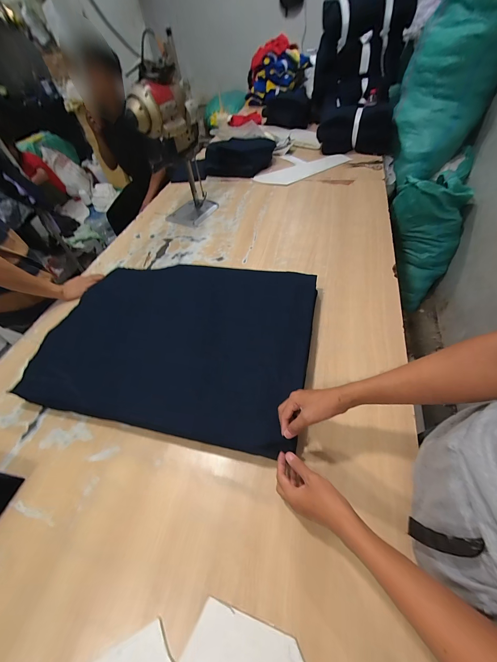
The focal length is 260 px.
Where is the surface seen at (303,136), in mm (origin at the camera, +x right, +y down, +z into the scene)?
(370, -1317, 1766)

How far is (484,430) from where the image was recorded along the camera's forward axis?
0.33m

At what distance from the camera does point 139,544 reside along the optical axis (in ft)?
1.67

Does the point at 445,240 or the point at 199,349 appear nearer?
the point at 199,349

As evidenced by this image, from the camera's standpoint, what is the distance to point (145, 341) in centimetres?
79.1

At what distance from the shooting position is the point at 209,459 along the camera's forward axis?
1.928 feet

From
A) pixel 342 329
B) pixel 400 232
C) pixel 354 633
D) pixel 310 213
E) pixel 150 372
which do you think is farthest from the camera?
pixel 400 232

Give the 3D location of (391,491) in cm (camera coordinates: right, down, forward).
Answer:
(28.6, 32.2, 52.5)

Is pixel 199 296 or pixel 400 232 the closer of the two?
pixel 199 296

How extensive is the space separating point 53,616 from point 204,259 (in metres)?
0.99

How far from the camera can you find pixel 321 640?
16.10 inches

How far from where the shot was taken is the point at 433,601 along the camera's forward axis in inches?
11.75

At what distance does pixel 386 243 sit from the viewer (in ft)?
3.28

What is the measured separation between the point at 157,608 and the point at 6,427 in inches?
22.43

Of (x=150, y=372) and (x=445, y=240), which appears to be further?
(x=445, y=240)

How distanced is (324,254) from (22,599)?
118.0 cm

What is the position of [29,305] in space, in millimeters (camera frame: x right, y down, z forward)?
(-864, -101, 1031)

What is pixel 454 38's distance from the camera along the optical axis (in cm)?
120.9

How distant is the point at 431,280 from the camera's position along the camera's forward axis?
5.343 feet

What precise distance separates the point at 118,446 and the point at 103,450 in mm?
36

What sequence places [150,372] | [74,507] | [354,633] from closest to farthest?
1. [354,633]
2. [74,507]
3. [150,372]

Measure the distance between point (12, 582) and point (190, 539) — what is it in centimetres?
32.8

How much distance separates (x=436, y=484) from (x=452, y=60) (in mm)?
1872
